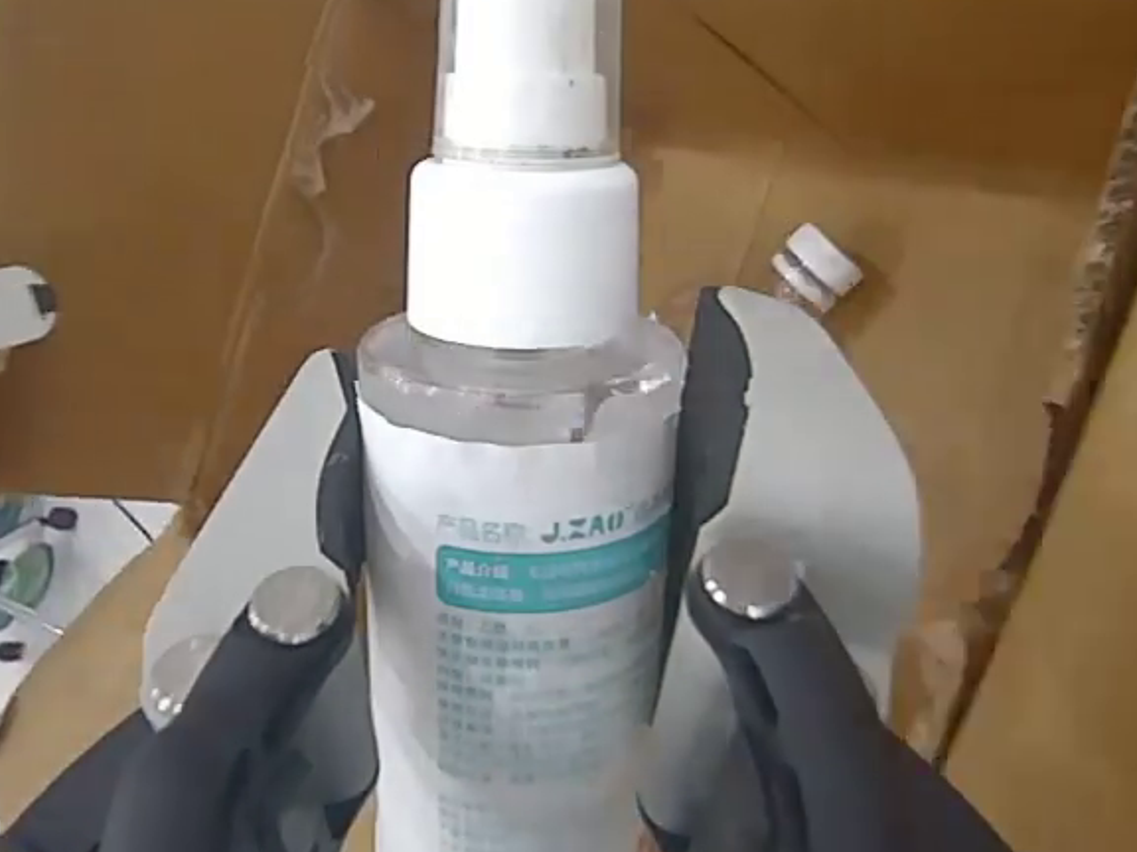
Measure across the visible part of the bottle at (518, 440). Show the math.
Actual size ≈ 3.4 cm
Edge pixels: (364, 440), (674, 440)
Size in pixels = 674 − 364 = 310 px
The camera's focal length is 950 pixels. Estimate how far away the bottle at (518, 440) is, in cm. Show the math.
Distance from the camera = focal length × actual size / size in pixels = 950 × 3.4 / 310 = 10.4 cm
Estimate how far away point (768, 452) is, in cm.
9.4
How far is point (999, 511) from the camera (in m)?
0.320
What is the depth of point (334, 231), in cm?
36.5
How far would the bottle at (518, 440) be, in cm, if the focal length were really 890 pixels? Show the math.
Distance from the camera = focal length × actual size / size in pixels = 890 × 3.4 / 310 = 9.8 cm
